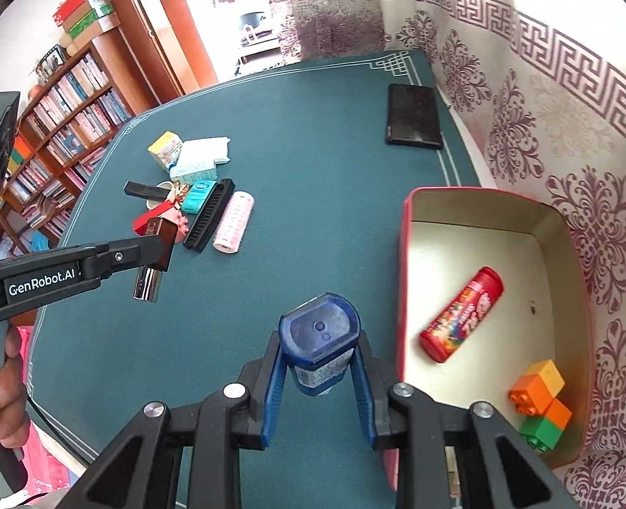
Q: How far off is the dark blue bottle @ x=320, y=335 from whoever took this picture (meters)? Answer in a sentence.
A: The dark blue bottle @ x=320, y=335 lies at roughly 0.089 meters from the camera.
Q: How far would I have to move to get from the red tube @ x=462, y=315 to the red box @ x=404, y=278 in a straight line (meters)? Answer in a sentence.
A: The Euclidean distance from the red tube @ x=462, y=315 to the red box @ x=404, y=278 measures 0.059 meters.
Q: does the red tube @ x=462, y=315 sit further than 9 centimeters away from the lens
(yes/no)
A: Yes.
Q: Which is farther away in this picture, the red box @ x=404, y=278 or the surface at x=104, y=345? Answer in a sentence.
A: As for the red box @ x=404, y=278 and the surface at x=104, y=345, the farther away is the surface at x=104, y=345.
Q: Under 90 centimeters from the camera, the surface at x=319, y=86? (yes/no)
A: Yes.
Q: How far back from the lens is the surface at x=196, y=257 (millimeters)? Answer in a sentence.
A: Measured from the camera, the surface at x=196, y=257 is 299 millimeters away.
